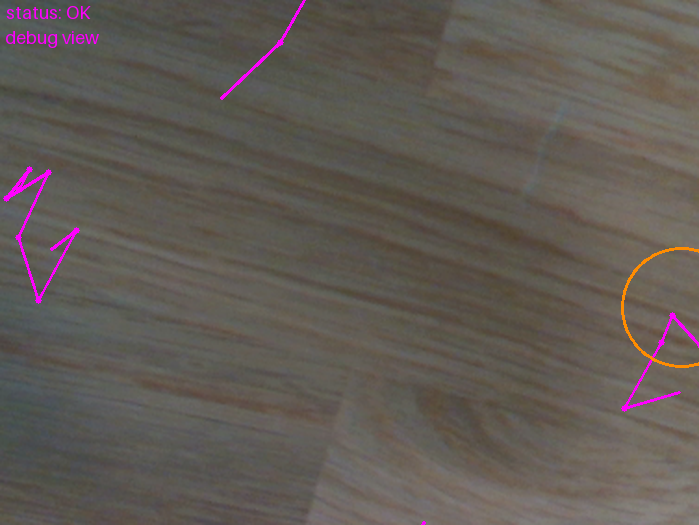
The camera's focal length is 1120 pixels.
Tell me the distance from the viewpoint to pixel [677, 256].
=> The range from the camera to pixel [677, 256] is 223 millimetres.
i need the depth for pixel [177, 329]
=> The estimated depth of pixel [177, 329] from the camera is 218 millimetres.
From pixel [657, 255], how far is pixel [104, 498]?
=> The distance separating pixel [657, 255] and pixel [104, 498] is roughly 117 millimetres.
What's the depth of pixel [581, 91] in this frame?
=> Pixel [581, 91] has a depth from the camera of 223 millimetres.
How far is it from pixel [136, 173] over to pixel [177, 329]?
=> The straight-line distance between pixel [136, 173] and pixel [177, 329] is 32 millimetres.
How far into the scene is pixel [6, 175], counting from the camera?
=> Pixel [6, 175] has a depth from the camera of 217 millimetres.
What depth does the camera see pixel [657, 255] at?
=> In this image, the depth of pixel [657, 255] is roughly 223 millimetres.
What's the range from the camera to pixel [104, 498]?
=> Pixel [104, 498] appears at a camera distance of 217 millimetres.
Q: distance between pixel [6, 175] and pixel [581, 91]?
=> The Euclidean distance from pixel [6, 175] to pixel [581, 91] measures 113 millimetres.
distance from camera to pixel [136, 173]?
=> Pixel [136, 173] appears at a camera distance of 218 millimetres.
